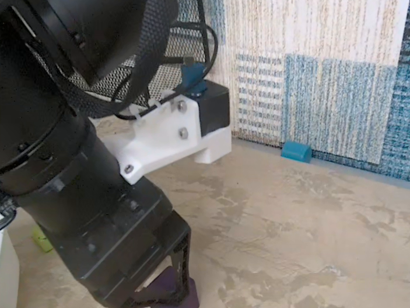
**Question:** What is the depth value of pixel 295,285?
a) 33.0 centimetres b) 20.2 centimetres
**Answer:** a)

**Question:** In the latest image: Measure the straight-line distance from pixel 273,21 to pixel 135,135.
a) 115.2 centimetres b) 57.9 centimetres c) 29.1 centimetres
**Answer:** c)

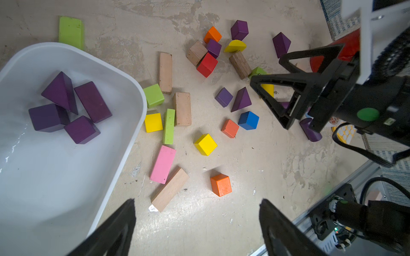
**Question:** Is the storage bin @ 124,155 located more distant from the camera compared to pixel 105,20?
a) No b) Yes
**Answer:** a)

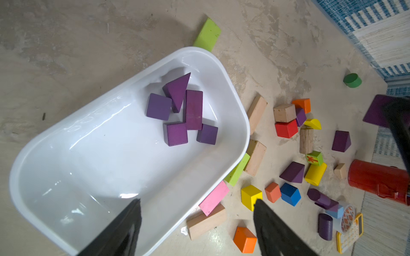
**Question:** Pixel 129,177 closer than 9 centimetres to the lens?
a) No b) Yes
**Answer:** a)

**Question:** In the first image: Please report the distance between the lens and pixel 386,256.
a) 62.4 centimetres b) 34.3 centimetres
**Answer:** b)

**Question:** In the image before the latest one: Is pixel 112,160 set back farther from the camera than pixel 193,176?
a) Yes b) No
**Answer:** b)

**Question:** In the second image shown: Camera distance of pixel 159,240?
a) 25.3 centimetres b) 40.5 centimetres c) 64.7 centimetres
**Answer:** a)

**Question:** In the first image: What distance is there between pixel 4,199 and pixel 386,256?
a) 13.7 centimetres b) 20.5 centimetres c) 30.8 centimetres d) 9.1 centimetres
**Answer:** c)

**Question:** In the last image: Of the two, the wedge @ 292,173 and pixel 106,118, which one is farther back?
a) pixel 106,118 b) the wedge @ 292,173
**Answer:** b)

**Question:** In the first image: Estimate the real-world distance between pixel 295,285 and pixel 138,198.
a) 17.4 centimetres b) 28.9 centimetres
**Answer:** a)

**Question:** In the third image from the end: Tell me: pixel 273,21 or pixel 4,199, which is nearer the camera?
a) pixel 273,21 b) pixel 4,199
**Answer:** b)

